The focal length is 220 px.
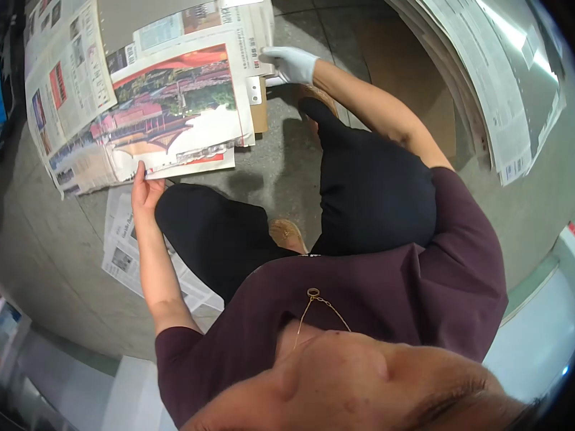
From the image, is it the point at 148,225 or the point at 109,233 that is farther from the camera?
the point at 109,233

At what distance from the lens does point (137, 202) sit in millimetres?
403

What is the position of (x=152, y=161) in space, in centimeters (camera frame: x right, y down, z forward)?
(-29.8, -12.2, 41.7)

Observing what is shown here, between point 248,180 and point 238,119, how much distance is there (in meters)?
0.241

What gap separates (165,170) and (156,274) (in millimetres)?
230

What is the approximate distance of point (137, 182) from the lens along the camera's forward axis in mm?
402

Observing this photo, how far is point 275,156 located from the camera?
2.040ft

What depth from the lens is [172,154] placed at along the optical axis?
0.423 m

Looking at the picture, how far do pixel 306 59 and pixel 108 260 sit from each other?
117.5cm

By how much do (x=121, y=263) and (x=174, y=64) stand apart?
94.0 centimetres

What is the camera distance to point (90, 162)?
0.428 m

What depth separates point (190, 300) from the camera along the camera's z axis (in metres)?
0.973

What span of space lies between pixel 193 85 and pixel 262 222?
15.36 inches

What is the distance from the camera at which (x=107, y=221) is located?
707 millimetres

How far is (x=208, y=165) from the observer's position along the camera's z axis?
46.4 cm

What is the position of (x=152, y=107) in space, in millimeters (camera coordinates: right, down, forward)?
(-300, -246, 387)

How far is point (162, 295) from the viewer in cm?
36.4

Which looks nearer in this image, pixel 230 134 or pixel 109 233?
pixel 230 134

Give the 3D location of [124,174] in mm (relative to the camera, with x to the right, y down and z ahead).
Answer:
(-397, -101, 429)

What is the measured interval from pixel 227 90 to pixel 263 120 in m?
0.107
